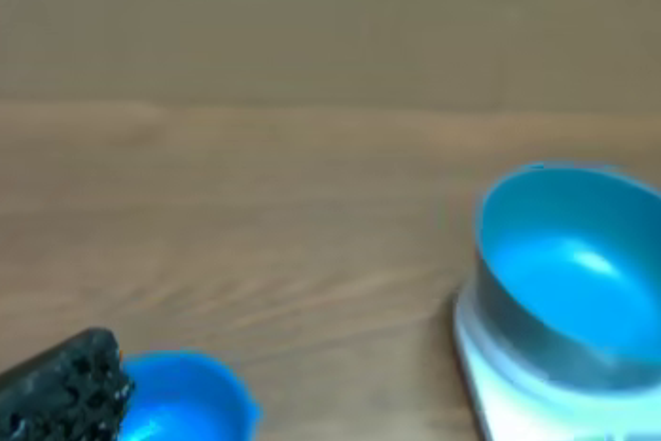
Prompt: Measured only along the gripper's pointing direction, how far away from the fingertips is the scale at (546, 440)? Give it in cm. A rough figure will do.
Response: 17

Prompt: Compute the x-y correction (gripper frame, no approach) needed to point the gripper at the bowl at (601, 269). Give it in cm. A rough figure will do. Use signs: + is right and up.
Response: (13, -21)

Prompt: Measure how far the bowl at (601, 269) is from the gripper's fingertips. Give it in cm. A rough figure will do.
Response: 39

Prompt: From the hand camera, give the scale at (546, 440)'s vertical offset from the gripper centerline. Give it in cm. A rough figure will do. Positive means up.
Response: -24

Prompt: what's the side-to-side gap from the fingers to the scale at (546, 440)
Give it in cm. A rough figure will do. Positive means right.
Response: 7

